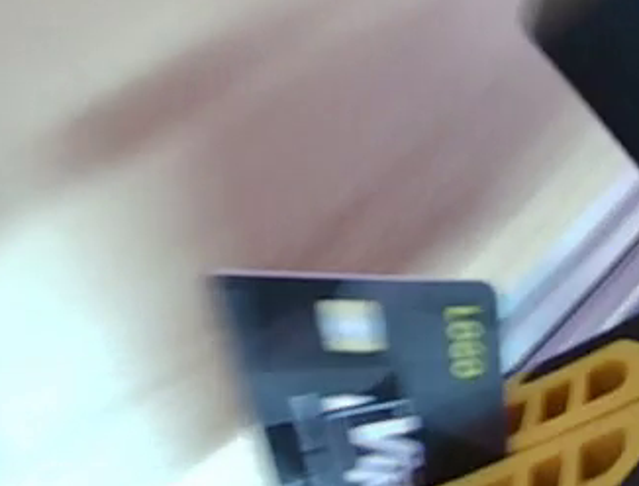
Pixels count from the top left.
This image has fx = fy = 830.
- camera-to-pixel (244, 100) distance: 9 inches
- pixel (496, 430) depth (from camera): 6 inches
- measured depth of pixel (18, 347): 8 inches
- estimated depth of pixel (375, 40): 10 inches
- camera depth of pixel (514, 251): 11 inches
